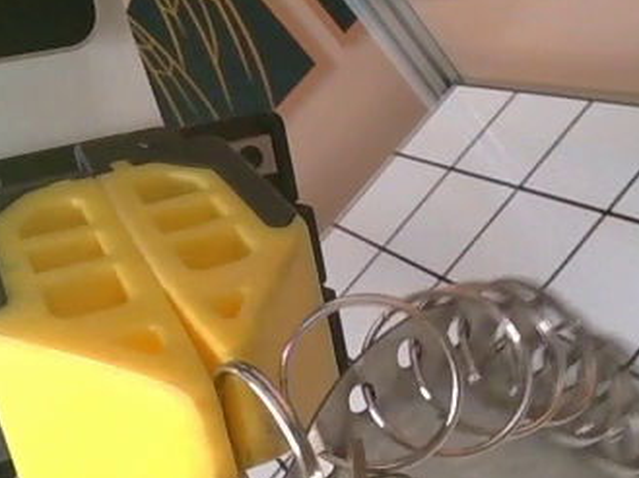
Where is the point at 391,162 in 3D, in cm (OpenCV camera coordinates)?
(7.6, -7.9, 81.5)

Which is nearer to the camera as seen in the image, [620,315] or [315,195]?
[620,315]

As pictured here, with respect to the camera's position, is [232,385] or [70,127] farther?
[70,127]

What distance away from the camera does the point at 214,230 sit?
11.9cm

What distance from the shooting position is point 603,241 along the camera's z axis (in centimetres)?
54.0

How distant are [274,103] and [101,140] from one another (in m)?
0.667

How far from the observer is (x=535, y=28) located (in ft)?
2.236

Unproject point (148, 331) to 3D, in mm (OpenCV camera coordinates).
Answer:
(-22, 12, 97)

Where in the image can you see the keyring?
[490, 362]

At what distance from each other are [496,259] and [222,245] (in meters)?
0.512

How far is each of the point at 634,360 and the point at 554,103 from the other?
0.302m

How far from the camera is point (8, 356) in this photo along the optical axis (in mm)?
95

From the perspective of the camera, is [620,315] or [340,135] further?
[340,135]

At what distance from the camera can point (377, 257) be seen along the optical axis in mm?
715

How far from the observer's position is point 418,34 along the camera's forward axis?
0.840m

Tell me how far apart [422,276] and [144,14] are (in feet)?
1.186

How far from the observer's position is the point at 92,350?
0.093 meters

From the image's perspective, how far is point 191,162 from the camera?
14.3 centimetres
